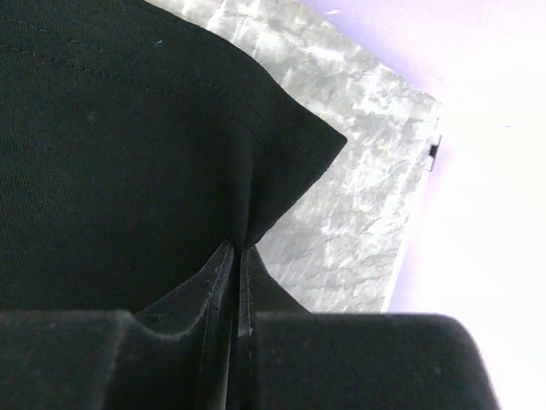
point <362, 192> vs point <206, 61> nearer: point <206, 61>
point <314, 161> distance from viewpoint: 17.2 cm
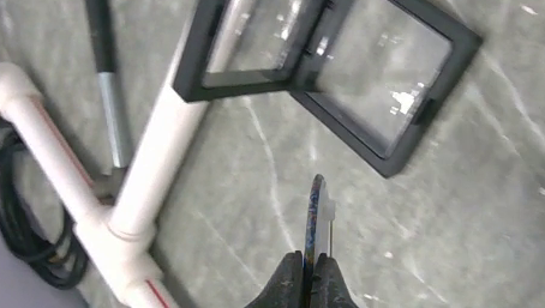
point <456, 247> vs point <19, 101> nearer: point <456, 247>
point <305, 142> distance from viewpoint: 26.7 cm
